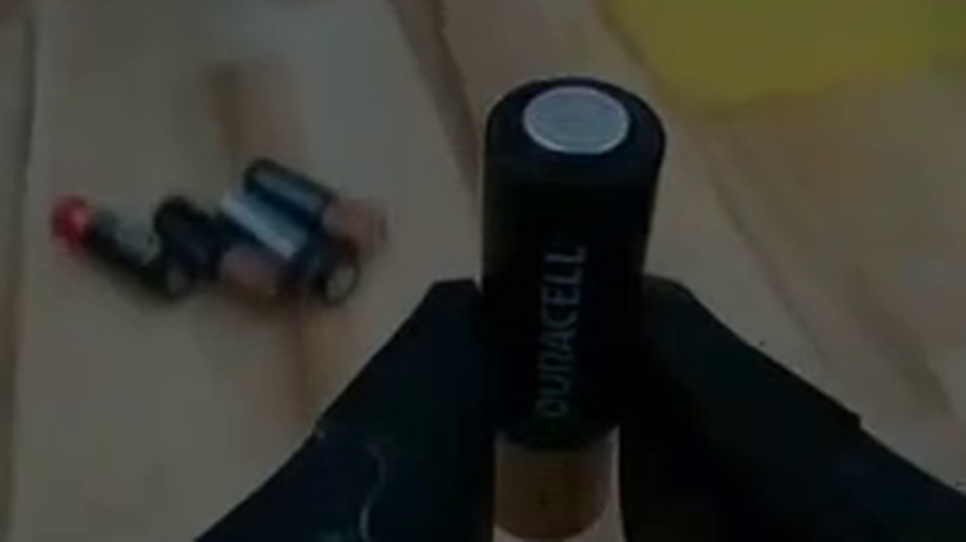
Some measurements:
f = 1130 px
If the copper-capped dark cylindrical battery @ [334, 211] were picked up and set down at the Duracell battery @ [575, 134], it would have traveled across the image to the right.
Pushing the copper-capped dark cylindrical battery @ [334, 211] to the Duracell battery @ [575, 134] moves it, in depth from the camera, closer
